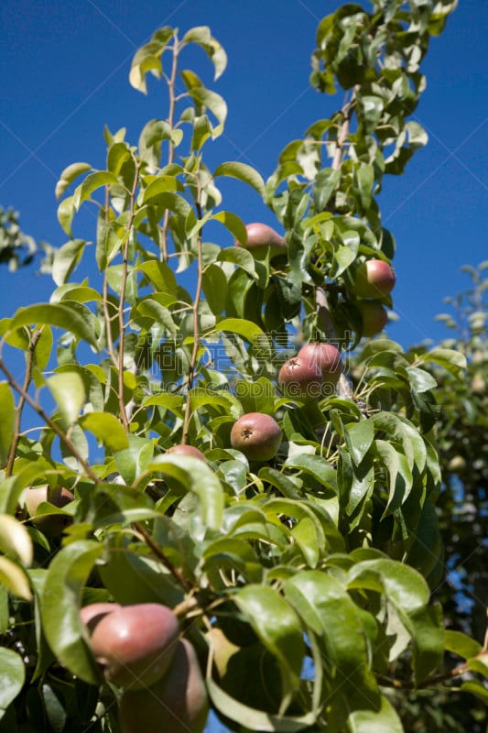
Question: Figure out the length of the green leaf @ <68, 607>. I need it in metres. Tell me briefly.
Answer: A ruler laid along the green leaf @ <68, 607> would read about 0.092 m.

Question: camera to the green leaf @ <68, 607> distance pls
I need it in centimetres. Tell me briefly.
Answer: Looking through the camera, the green leaf @ <68, 607> is about 77.1 cm away.

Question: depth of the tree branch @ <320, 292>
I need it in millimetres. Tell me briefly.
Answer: The tree branch @ <320, 292> lies at roughly 1393 mm from the camera.

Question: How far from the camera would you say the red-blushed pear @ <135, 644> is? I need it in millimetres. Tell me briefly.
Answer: The red-blushed pear @ <135, 644> sits 768 mm from the camera.

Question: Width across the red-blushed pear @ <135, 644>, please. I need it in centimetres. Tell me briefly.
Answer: To fit around the red-blushed pear @ <135, 644>, the fingers should spread 6.7 cm.

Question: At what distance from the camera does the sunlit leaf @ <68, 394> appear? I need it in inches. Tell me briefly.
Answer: The z-distance from the camera to the sunlit leaf @ <68, 394> is 32.1 in.

